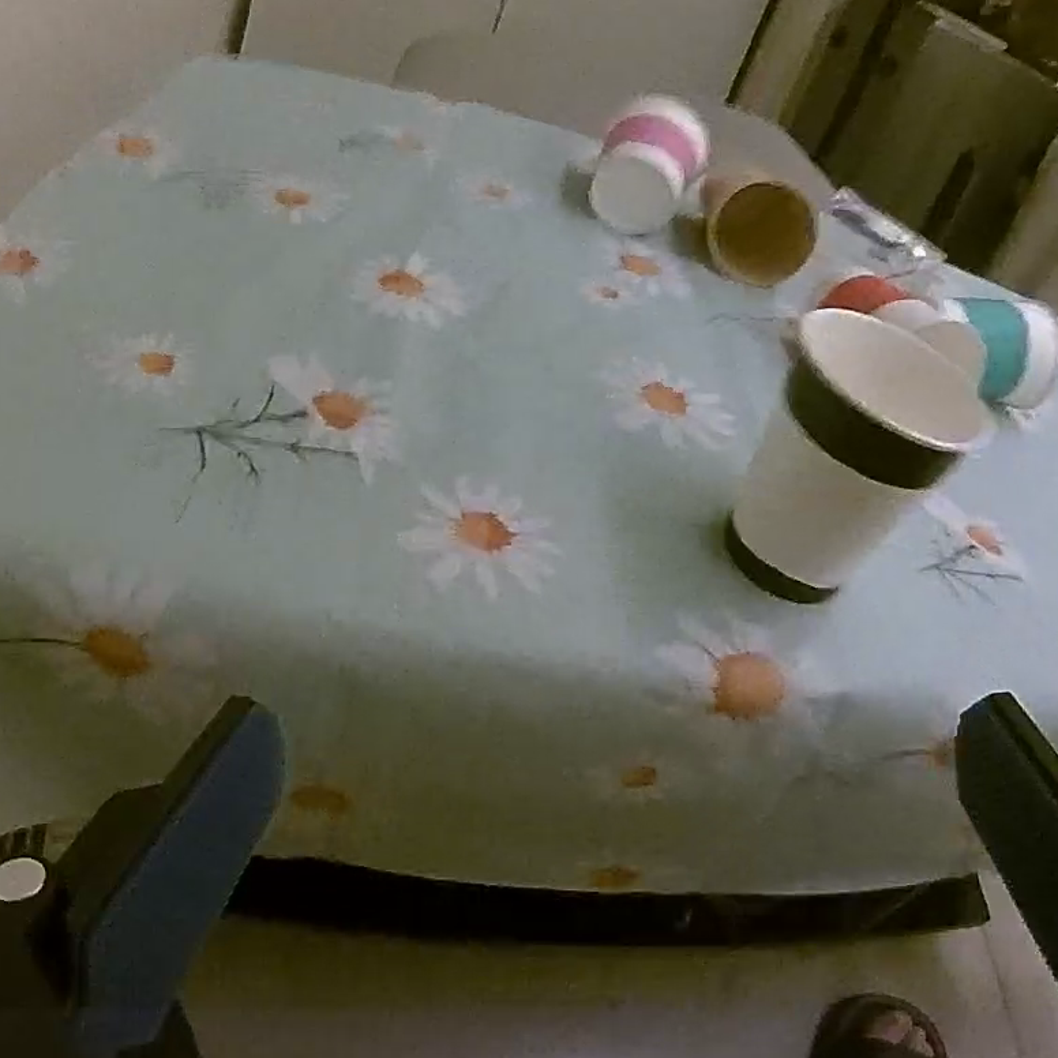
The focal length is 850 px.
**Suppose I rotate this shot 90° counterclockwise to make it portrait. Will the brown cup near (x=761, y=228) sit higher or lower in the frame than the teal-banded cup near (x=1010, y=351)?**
lower

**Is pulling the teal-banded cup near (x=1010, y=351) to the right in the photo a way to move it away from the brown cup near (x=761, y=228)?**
yes

